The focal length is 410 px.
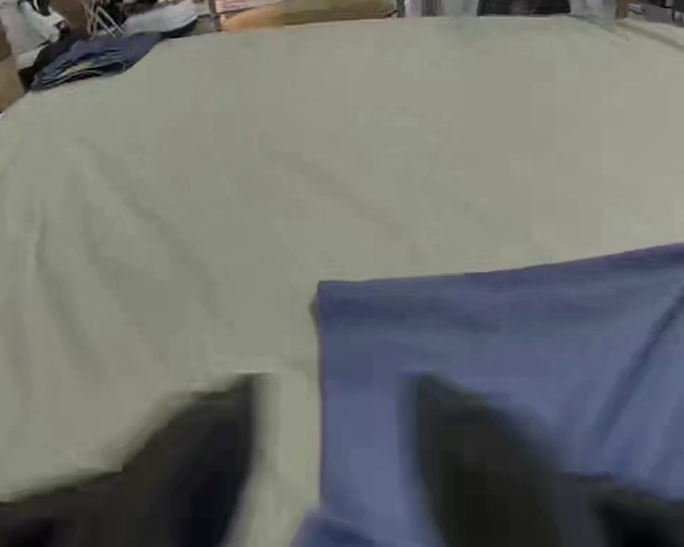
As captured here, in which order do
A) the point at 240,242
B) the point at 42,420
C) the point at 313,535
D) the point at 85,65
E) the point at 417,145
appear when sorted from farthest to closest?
the point at 85,65, the point at 417,145, the point at 240,242, the point at 42,420, the point at 313,535

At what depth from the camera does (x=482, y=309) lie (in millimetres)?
243

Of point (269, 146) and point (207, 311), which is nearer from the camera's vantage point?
point (207, 311)

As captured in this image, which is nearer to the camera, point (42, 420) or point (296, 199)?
point (42, 420)

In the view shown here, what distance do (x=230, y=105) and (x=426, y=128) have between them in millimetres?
262

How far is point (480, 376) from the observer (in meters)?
0.181

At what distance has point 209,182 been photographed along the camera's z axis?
36.6 centimetres

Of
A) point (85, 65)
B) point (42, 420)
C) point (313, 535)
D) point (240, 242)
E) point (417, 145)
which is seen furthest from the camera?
point (85, 65)

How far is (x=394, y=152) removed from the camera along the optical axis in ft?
1.237

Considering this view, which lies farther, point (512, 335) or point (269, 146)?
point (269, 146)

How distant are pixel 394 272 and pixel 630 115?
39.2 centimetres

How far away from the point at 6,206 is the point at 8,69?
2.786 metres

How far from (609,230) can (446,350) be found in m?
0.177

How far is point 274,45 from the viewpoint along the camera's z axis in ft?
2.217

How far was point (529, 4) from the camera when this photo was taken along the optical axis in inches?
41.59

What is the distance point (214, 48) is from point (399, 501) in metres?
0.832

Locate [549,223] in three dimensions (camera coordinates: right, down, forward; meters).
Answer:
(0.164, -0.034, 0.293)

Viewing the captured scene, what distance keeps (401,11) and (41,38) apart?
317.5 centimetres

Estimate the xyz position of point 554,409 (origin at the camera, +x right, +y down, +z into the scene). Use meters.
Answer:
(0.096, 0.065, 0.165)

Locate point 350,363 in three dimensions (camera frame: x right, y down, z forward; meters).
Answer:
(0.005, 0.052, 0.232)

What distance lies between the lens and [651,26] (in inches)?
26.70

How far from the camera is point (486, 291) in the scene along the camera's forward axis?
0.251 meters

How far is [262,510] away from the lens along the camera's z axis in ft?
0.590
